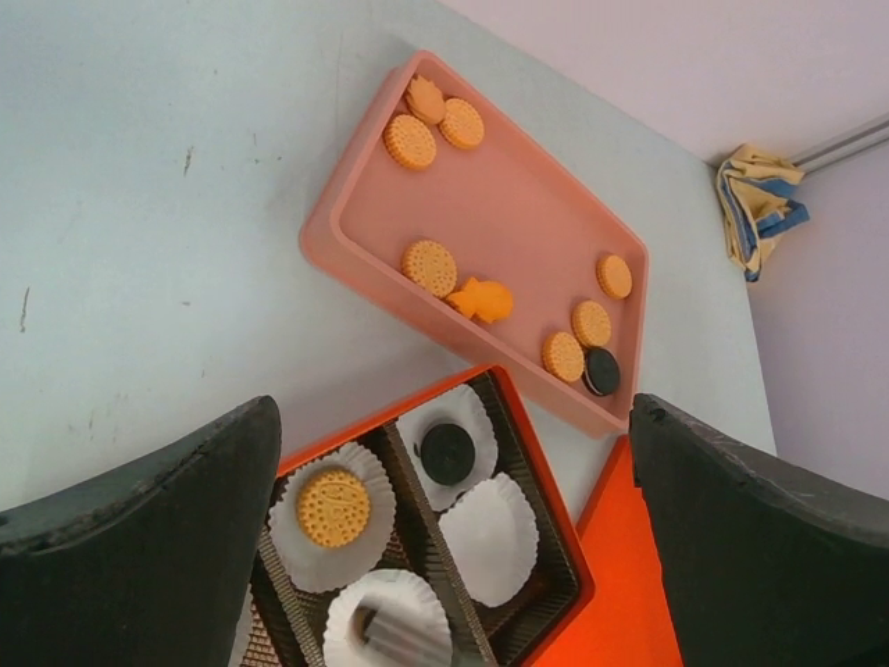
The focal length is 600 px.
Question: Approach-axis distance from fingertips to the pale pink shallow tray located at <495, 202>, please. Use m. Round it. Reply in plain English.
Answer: The remaining forward travel before the fingers are even with the pale pink shallow tray located at <495, 202> is 0.37 metres.

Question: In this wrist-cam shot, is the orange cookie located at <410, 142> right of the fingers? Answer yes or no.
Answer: No

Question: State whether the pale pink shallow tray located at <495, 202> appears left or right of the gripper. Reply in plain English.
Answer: The lateral correction needed for the pale pink shallow tray located at <495, 202> is to the right.

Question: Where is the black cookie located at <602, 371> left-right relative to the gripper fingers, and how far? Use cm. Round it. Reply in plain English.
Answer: The lateral shift required before the jaws line up with the black cookie located at <602, 371> is 14 centimetres to the right.

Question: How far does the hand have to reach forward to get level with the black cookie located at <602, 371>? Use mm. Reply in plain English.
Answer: Ignoring sideways offset, the black cookie located at <602, 371> is ahead of the fingertips along the approach axis by 257 millimetres.

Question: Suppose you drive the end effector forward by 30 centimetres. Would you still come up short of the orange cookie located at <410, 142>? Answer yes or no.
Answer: Yes

